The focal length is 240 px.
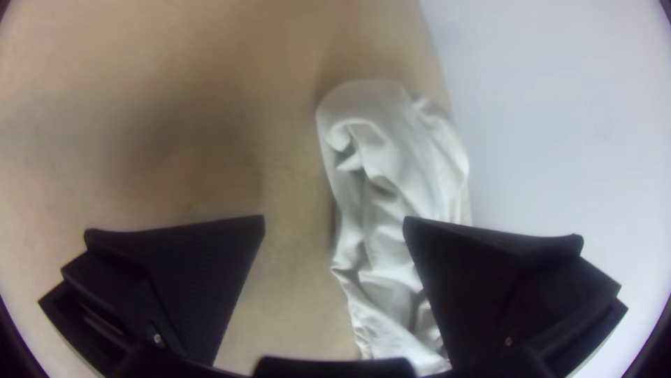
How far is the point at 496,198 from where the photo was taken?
526mm

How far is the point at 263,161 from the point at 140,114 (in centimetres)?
7.2

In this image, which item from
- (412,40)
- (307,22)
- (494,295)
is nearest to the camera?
(494,295)

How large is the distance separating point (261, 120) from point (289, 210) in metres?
0.06

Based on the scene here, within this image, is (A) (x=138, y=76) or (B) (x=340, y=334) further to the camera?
(B) (x=340, y=334)

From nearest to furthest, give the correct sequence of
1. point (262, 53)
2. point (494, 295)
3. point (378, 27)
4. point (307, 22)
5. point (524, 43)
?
1. point (494, 295)
2. point (262, 53)
3. point (307, 22)
4. point (378, 27)
5. point (524, 43)

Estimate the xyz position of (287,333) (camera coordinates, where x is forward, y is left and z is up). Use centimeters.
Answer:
(11.9, 3.0, -10.8)

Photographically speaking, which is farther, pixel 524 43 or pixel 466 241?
pixel 524 43

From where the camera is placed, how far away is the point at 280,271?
4.93 inches

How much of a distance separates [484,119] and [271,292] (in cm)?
63.9

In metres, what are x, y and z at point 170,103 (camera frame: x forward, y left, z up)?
(0.089, 0.076, 0.026)

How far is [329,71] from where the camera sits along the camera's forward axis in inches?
7.33

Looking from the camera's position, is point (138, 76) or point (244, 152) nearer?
point (138, 76)

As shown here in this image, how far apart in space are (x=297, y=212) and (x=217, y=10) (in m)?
0.14

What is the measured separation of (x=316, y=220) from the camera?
0.15m

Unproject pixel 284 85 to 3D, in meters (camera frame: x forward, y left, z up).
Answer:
(0.148, 0.034, 0.048)

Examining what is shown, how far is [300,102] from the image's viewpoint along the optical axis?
157 mm

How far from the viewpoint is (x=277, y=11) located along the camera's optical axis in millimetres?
154

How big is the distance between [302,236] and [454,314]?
101 millimetres

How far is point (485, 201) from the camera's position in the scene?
1.794ft

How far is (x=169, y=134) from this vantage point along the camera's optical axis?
91 millimetres

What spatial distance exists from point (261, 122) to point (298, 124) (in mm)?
28

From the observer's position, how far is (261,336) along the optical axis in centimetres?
10.6
